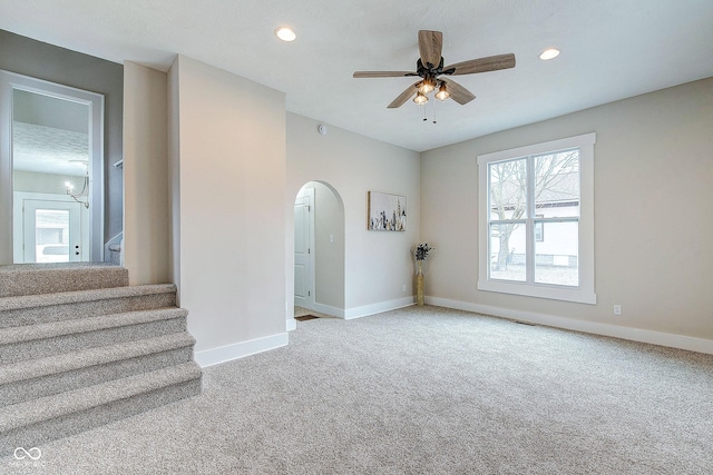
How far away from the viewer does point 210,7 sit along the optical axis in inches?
89.7

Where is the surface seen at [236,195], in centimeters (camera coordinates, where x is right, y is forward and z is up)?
(-123, 324, 44)

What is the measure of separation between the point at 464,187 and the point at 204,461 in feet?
16.5

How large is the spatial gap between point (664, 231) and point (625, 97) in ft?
5.46

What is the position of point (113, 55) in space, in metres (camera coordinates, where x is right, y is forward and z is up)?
(-2.24, 2.90, 1.68)

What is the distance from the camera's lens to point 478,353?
11.1ft

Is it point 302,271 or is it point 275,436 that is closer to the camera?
point 275,436

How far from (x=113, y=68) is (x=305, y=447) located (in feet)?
15.1

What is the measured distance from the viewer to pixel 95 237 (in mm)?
3713

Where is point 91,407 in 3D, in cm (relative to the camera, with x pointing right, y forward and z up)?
(-170, 202, -109)

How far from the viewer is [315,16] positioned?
7.75 feet

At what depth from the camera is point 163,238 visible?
319 centimetres

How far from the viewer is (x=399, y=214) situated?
18.5 ft

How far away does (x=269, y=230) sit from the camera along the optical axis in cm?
351

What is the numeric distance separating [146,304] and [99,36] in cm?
230

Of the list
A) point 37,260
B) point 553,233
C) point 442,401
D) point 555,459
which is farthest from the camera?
point 37,260

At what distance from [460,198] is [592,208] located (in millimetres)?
1878

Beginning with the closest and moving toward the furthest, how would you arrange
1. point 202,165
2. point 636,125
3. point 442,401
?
point 442,401, point 202,165, point 636,125

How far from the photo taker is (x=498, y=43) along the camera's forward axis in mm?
2691

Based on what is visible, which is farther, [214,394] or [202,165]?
[202,165]

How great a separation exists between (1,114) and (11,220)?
1.06m

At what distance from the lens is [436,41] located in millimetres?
2178

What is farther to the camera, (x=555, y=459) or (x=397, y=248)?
(x=397, y=248)
